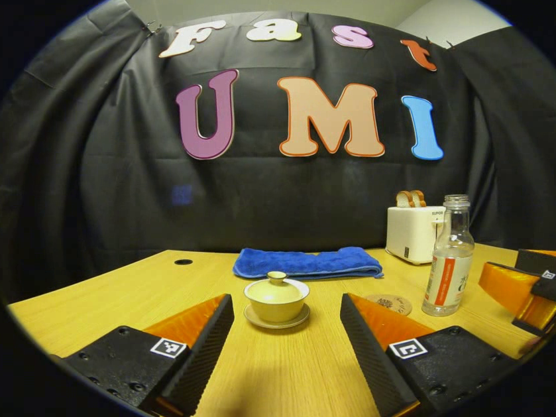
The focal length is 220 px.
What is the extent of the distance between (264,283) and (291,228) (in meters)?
0.401

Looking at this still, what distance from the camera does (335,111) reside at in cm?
57.3

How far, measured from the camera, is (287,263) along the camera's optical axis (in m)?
0.441

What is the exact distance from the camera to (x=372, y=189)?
24.15 inches

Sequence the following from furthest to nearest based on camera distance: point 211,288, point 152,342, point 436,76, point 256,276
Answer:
1. point 436,76
2. point 256,276
3. point 211,288
4. point 152,342

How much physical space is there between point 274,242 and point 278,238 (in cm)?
2.1

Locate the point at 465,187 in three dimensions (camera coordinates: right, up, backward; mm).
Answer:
(729, 88, -582)

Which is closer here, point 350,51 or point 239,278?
point 239,278

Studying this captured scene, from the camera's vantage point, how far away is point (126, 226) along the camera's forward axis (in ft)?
1.954

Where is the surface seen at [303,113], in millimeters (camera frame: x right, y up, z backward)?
(72, 322, -569)

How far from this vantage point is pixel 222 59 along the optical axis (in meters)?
0.580

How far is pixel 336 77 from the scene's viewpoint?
0.571 m

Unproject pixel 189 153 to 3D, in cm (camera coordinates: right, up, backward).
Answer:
(-29.4, 20.5, -64.0)

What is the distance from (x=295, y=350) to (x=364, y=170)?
1.897ft

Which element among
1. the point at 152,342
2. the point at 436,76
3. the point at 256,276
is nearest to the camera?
the point at 152,342

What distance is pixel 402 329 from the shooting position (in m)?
0.082

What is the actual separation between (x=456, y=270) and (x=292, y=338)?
230 millimetres

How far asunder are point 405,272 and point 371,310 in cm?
39.0

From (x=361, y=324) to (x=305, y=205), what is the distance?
21.50 inches

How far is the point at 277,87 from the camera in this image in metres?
0.578

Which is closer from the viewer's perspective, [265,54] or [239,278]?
[239,278]

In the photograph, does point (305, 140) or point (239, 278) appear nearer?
point (239, 278)

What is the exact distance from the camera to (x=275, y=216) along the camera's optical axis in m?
0.650
